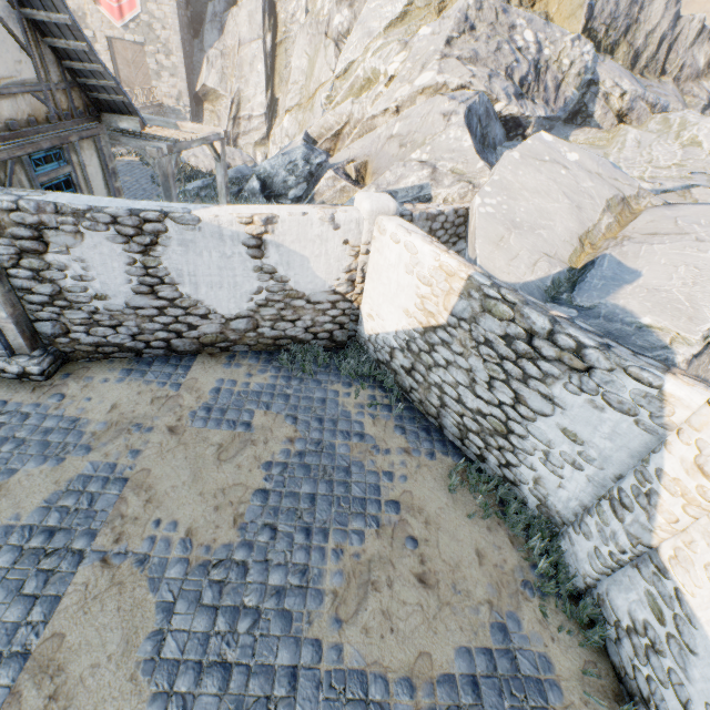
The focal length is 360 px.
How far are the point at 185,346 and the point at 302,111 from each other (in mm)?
23909

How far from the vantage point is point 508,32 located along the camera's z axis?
553 inches

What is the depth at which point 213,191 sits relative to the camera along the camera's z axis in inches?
585

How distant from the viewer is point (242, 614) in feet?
13.6

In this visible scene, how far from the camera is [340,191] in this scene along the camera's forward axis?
1188 cm

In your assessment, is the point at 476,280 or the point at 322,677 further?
the point at 476,280

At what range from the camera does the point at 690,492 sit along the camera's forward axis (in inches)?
135

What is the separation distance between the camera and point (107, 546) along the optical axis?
4500mm

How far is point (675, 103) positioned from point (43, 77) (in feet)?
82.0

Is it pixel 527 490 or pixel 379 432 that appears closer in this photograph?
pixel 527 490

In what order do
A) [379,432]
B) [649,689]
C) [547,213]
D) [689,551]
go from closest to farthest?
[689,551]
[649,689]
[379,432]
[547,213]

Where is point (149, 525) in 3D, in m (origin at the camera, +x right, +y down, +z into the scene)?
(-2.76, 2.28, 4.75)

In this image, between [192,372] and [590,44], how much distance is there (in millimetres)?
21076

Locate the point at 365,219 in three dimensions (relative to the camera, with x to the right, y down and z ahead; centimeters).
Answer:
(19, -245, 639)

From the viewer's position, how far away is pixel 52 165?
20.7ft

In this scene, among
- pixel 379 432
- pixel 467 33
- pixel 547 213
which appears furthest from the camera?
pixel 467 33

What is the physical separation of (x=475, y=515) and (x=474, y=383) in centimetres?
203

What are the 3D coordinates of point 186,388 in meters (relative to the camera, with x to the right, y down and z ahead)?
(-3.16, 0.64, 6.66)

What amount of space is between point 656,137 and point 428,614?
16418 mm

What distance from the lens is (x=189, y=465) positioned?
549cm

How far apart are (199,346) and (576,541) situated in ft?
23.8

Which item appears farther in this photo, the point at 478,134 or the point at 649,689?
the point at 478,134

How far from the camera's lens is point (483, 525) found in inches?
211
